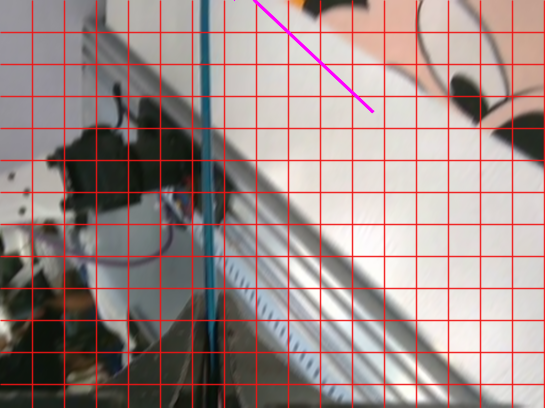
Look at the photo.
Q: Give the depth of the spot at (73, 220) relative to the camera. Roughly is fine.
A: 96 centimetres.
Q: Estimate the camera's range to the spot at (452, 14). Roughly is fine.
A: 29 centimetres.
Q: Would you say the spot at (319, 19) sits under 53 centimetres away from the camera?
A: Yes.
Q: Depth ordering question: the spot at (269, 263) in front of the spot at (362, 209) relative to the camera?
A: No.
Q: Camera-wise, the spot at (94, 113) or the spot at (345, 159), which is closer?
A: The spot at (345, 159).
